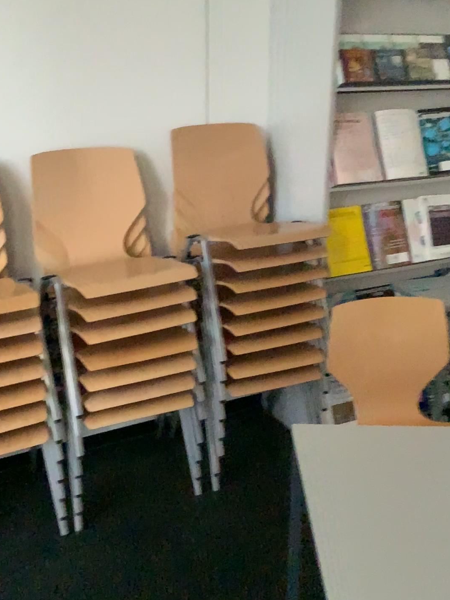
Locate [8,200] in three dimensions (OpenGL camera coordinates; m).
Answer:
(-0.79, 0.36, -2.43)

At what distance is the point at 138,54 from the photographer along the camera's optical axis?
2.52 m

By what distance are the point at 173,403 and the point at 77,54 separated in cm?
130

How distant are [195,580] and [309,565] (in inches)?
14.9

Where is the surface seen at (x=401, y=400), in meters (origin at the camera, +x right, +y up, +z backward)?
(0.61, -0.35, -2.38)

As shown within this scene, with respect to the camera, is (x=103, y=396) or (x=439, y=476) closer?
(x=439, y=476)

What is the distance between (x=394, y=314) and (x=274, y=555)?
919 mm

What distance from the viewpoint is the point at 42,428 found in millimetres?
2248

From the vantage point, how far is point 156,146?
2672mm

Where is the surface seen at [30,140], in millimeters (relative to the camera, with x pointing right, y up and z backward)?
(-713, 585, -2430)

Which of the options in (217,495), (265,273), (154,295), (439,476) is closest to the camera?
(439,476)

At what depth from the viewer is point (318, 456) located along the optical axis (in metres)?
1.59

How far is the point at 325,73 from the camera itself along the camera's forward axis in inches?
102

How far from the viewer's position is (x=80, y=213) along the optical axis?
247 cm

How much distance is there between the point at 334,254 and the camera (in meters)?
2.75

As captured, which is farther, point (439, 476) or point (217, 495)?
point (217, 495)

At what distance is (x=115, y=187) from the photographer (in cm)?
253

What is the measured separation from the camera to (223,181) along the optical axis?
2.74 meters

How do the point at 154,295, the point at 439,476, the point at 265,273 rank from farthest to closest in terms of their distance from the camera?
the point at 265,273
the point at 154,295
the point at 439,476

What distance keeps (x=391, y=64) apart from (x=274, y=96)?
1.53 ft

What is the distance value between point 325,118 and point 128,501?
1.67 meters

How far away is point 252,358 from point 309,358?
0.24 meters
